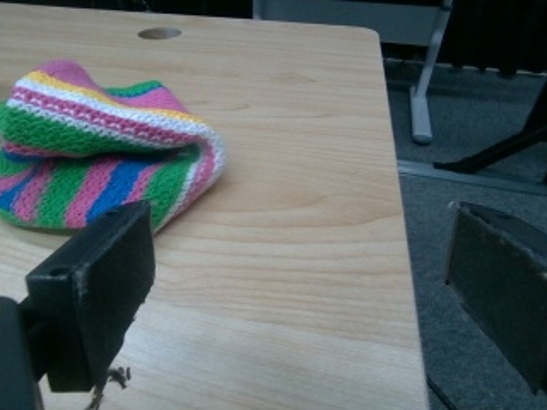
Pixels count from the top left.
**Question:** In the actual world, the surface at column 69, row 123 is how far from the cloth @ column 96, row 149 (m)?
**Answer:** 0.016 meters

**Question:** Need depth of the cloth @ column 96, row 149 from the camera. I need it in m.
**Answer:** 0.172 meters

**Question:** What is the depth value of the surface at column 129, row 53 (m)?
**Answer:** 0.370 meters

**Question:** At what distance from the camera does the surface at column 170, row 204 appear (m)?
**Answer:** 0.175 meters

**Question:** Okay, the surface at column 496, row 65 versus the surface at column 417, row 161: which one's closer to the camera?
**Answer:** The surface at column 417, row 161

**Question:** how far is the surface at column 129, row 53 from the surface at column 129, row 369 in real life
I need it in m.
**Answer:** 0.335 meters

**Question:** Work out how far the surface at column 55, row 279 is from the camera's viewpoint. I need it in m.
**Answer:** 0.061 meters

